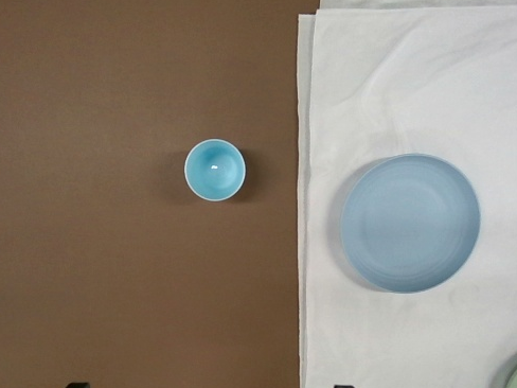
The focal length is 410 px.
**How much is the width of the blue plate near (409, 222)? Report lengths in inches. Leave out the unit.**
7.9

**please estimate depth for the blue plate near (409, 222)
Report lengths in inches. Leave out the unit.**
23.4

